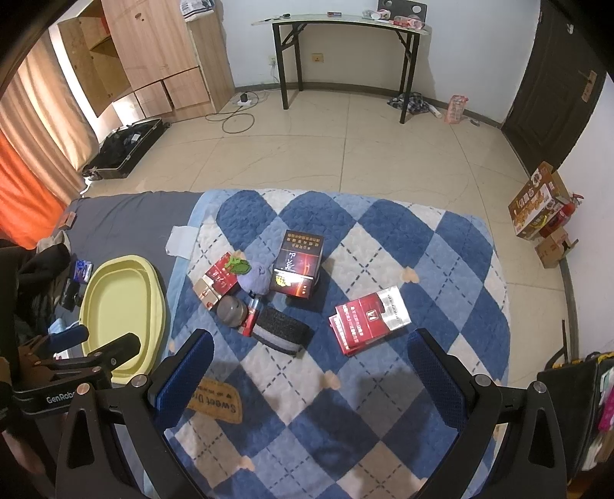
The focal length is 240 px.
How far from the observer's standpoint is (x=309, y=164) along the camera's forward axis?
110.8cm

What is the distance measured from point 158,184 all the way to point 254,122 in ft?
2.295

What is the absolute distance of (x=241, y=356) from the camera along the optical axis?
352mm

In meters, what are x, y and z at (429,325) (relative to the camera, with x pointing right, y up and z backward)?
(0.199, -0.107, -0.347)

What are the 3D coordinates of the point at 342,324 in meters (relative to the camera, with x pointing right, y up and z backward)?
(0.046, -0.086, -0.309)

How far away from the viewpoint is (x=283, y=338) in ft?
0.993

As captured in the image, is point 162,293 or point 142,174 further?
point 142,174

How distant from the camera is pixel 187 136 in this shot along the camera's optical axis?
1.334m

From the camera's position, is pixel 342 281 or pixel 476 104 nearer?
pixel 342 281

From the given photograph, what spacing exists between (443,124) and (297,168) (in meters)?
1.089

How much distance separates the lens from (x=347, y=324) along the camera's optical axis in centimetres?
30.8

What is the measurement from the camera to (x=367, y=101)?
1368mm

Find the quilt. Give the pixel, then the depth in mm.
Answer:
(384, 403), 305 mm

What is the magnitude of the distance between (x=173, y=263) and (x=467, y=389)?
488 mm

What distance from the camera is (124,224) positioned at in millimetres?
488

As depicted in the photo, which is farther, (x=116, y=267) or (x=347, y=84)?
(x=347, y=84)

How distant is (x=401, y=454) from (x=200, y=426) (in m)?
0.329

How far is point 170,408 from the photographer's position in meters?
0.064
